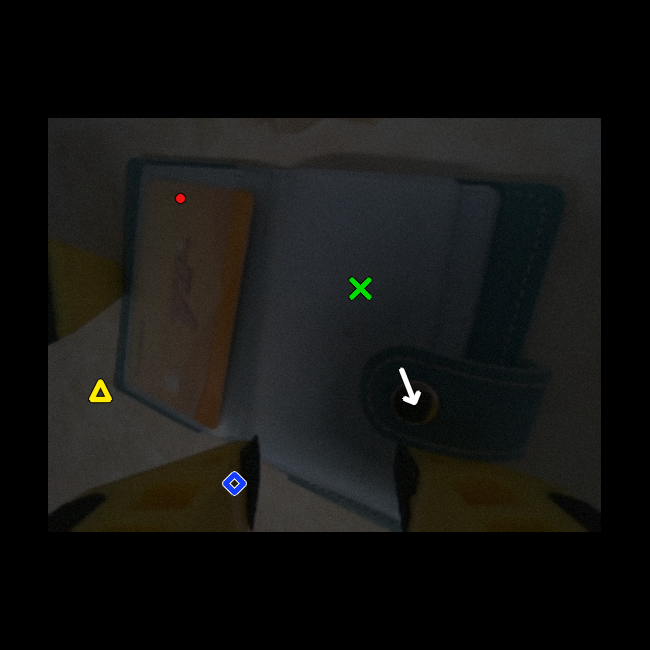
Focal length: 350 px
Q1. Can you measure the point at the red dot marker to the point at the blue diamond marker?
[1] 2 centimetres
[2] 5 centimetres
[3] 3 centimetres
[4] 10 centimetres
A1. 4

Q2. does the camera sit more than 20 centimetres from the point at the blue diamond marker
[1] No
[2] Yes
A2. 1

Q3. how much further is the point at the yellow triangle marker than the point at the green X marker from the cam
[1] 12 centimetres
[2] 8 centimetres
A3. 2

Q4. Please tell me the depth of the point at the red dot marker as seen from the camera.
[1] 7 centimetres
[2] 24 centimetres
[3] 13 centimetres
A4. 3

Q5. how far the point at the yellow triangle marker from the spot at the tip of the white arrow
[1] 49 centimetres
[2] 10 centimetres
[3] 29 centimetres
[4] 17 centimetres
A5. 4

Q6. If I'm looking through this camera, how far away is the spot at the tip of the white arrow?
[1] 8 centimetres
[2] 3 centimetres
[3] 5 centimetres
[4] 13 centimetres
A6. 1

